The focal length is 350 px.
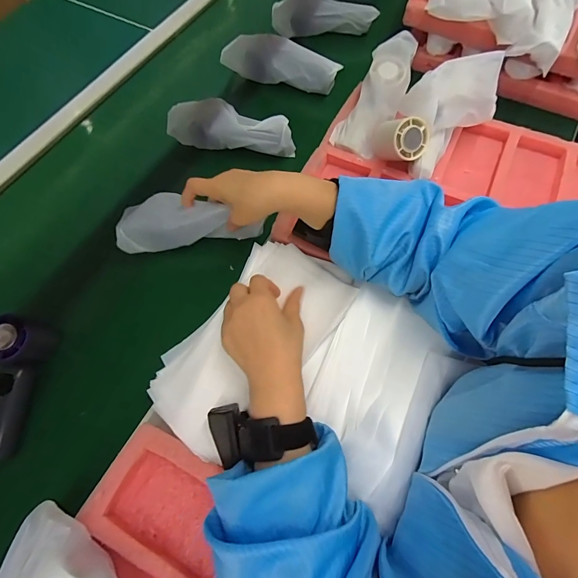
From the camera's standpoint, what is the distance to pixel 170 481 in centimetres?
35.4

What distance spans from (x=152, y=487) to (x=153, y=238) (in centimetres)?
28.6

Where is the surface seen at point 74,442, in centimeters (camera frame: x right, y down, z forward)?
(-23.6, 16.9, 38.2)

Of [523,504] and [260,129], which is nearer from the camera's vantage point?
[523,504]

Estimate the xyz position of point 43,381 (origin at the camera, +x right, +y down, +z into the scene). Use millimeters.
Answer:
(-289, 109, 410)

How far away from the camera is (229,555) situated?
0.261 meters

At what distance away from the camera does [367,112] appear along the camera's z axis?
1.635ft

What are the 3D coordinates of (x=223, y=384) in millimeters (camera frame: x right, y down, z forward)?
(-69, 101, 365)

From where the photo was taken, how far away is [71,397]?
405 mm

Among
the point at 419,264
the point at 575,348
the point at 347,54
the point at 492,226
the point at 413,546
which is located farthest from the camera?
the point at 347,54

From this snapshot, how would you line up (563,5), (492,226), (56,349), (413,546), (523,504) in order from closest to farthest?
(523,504) < (413,546) < (492,226) < (56,349) < (563,5)

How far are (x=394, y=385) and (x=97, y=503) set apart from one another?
12.28 inches

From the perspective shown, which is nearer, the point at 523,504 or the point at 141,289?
the point at 523,504

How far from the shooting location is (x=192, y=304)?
48.9cm

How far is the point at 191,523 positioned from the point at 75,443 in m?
0.157

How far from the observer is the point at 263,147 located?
1.744 ft

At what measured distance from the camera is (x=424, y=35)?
0.576 metres

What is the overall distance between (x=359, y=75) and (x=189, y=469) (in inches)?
30.07

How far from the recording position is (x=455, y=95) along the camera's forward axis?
1.480ft

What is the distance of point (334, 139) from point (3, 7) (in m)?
1.847

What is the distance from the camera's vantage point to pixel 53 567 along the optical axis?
0.276 m

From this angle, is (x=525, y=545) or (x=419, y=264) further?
(x=419, y=264)

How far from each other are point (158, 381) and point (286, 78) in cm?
52.0
